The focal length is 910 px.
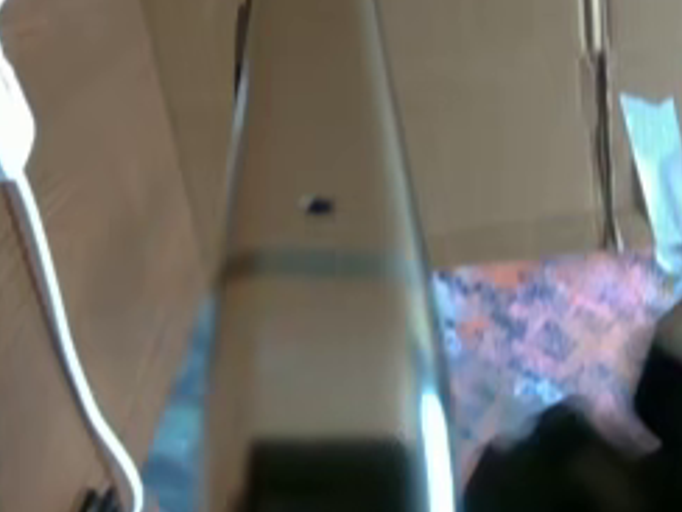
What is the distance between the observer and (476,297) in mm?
1028

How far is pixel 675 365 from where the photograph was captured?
0.571 feet

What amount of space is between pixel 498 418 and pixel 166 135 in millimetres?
510

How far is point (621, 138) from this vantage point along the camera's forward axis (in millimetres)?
931

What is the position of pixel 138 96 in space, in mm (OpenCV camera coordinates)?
(-188, -149, 832)

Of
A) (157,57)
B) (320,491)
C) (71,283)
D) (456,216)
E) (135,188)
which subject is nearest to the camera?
(320,491)

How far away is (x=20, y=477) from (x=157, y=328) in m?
0.288

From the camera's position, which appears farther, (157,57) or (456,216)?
(456,216)

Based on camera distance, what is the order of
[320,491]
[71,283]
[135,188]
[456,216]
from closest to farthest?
[320,491] → [71,283] → [135,188] → [456,216]

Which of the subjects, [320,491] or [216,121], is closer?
[320,491]

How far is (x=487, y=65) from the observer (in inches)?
35.41

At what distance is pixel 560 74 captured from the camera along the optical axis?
901 mm

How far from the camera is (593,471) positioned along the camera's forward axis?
0.703ft

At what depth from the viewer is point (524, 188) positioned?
961 mm

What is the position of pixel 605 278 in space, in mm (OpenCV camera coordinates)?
(291, 23, 1015)

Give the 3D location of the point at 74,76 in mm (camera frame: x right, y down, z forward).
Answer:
(-204, -137, 680)

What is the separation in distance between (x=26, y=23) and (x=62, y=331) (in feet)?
0.688

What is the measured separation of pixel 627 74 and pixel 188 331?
505mm

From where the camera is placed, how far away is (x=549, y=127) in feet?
3.044

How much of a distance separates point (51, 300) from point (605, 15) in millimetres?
588

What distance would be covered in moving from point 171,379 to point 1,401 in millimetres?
319

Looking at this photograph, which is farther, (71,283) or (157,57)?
(157,57)

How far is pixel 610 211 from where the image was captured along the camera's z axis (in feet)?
3.181
